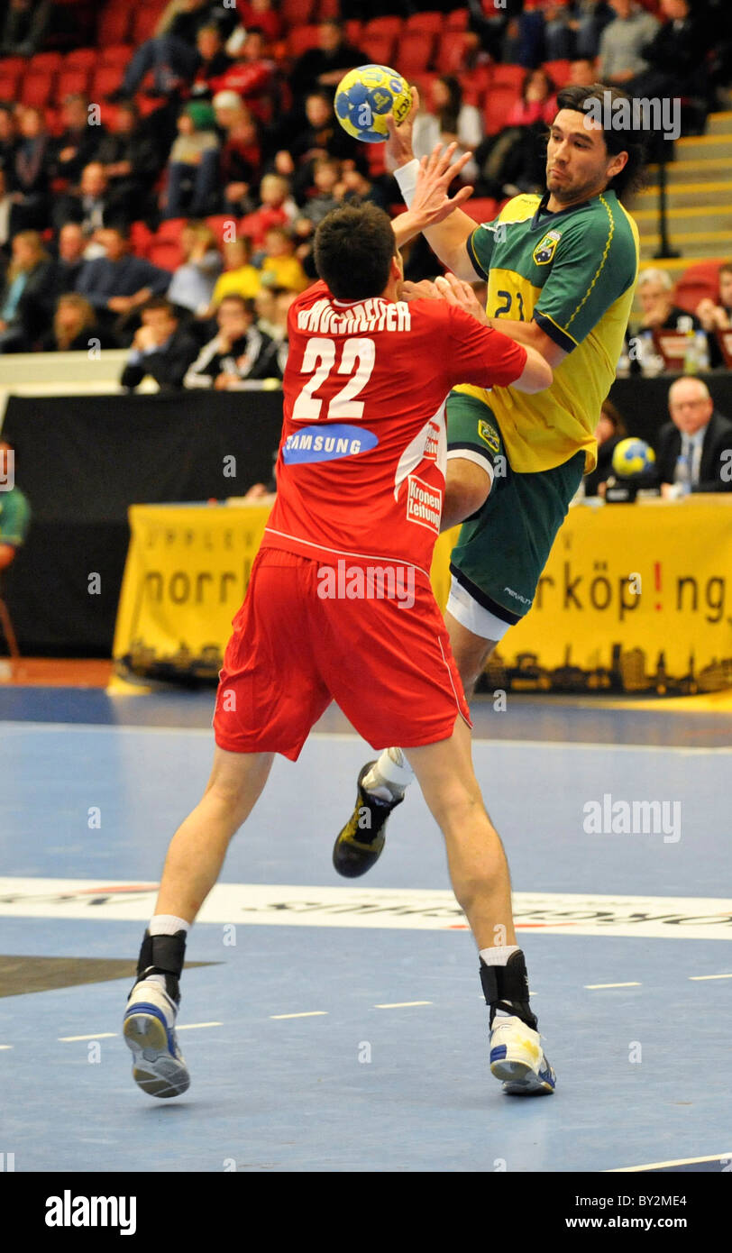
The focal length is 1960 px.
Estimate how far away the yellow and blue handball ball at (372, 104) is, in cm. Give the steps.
Opposite edges: (372, 64), (372, 143)
True size ≈ 23.4 cm
Size in pixels = 143 − 64 = 79 px
Distance from the camera = focal length × true size ÷ size in pixels = 1960 × 23.4 ÷ 79 = 580.6 cm
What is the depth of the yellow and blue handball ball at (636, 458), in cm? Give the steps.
Opposite edges: (612, 458), (655, 458)
True size ≈ 27.8 cm
Size in pixels = 655 − 612 = 43 px
Distance from the camera = focal length × true size ÷ size in pixels = 1960 × 27.8 ÷ 43 = 1267.2 cm
